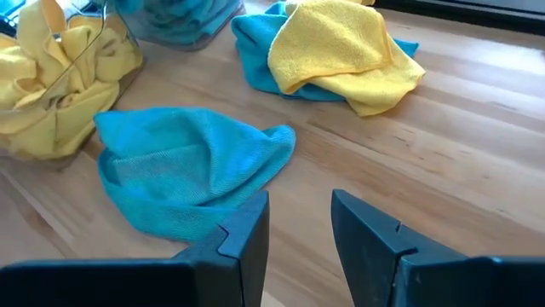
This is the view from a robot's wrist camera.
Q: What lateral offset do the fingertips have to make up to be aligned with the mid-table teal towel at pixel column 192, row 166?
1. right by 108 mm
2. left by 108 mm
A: 2.
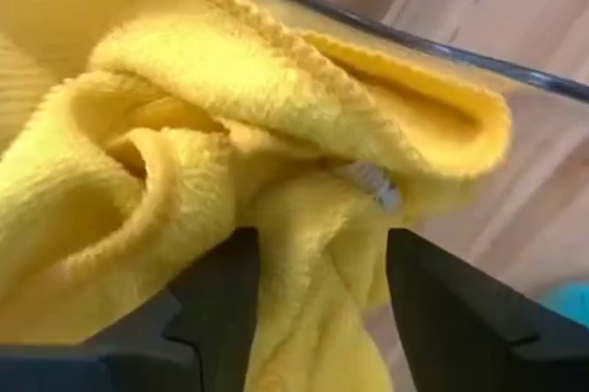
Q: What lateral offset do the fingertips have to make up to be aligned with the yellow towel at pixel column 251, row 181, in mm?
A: left by 18 mm
